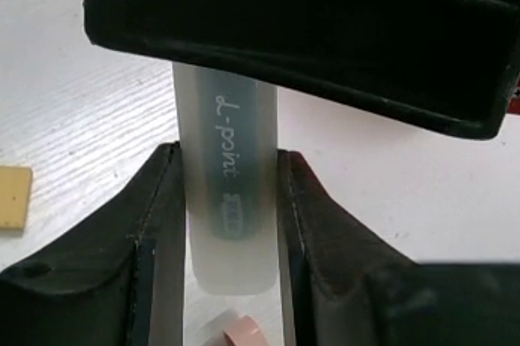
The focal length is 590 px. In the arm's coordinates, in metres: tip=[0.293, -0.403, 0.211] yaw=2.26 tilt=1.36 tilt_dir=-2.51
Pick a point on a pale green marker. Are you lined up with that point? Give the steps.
Pale green marker: at (221, 180)
Spot straight below the gripper: (238, 160)
Gap right in the image ≈ -0.005 m
Gap up in the image ≈ -0.008 m
Image right, in the arm's axes = (cos(yaw), sin(yaw)) = (cos(2.26), sin(2.26)) = (-0.636, 0.772)
Image up, in the arm's axes = (-sin(yaw), cos(yaw)) = (-0.772, -0.636)
Move = gap right · image right + gap up · image up = -0.005 · (-0.636, 0.772) + (-0.008) · (-0.772, -0.636) = (0.009, 0.001) m
New position = tip + move = (0.293, -0.403) + (0.009, 0.001) = (0.302, -0.402) m
Length of the move = √(0.009² + 0.001²) = 0.009 m
Lined up (within 0.02 m)? 0.009 < 0.02, so yes
